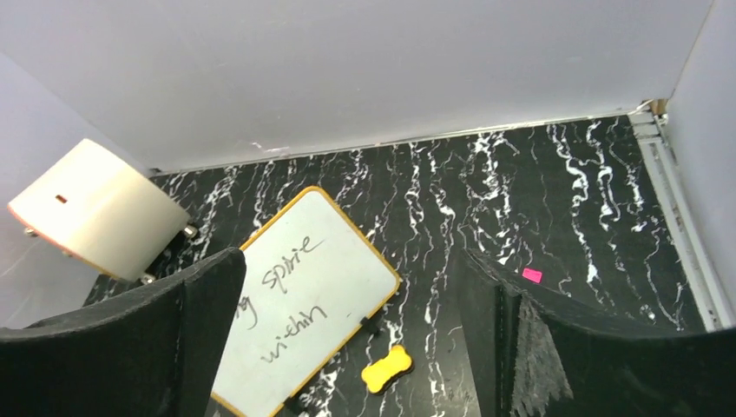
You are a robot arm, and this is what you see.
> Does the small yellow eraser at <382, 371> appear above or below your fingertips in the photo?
below
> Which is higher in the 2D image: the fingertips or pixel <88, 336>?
the fingertips
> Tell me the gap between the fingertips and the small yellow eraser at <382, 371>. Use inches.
16.8 in
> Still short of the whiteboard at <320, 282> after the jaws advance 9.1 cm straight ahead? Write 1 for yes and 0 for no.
1
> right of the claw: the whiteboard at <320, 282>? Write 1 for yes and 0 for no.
0
